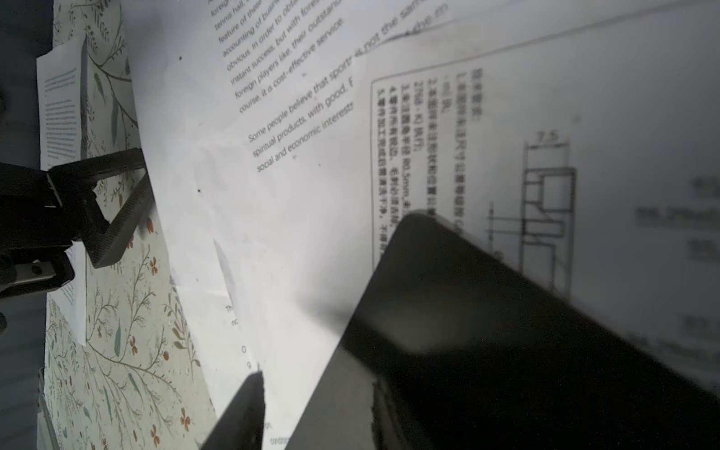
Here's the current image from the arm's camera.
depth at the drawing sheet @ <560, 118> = 2.9 in
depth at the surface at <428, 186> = 3.5 in
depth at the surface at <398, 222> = 3.7 in
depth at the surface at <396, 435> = 3.1 in
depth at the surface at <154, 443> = 8.0 in
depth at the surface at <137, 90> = 7.1 in
